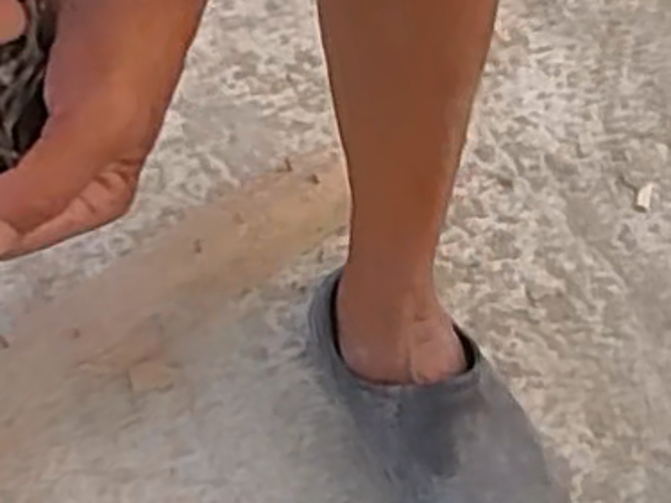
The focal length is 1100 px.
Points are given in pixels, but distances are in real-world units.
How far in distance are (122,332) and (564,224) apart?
1.132 feet

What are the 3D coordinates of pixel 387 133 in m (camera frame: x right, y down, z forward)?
(0.029, -0.065, 0.604)

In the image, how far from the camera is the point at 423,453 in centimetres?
68.3

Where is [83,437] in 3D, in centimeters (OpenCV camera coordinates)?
(-17.0, 12.7, 77.3)

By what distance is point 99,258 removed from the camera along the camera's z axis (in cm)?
85.8

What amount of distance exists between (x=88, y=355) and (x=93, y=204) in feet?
1.25

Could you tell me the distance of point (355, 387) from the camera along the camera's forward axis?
72.1 centimetres

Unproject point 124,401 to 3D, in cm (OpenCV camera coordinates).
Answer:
(-14.5, 10.4, 78.5)

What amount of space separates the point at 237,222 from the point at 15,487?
0.24m

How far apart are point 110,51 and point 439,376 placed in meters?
0.38

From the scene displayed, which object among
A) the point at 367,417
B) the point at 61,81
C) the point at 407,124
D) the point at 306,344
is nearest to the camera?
the point at 61,81

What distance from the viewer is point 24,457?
2.502ft

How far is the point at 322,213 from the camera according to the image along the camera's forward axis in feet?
2.75

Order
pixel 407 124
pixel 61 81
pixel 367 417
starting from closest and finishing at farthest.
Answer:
pixel 61 81
pixel 407 124
pixel 367 417

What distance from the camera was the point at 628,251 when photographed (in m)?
0.84

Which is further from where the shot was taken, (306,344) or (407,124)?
(306,344)

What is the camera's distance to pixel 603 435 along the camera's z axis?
0.75m

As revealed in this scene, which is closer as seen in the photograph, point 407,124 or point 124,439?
point 407,124

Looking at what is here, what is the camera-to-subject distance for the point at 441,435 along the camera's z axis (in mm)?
686

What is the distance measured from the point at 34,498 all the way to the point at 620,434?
15.59 inches

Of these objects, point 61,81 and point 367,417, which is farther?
point 367,417

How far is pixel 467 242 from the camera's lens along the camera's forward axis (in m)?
0.85

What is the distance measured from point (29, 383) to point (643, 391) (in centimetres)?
42.2
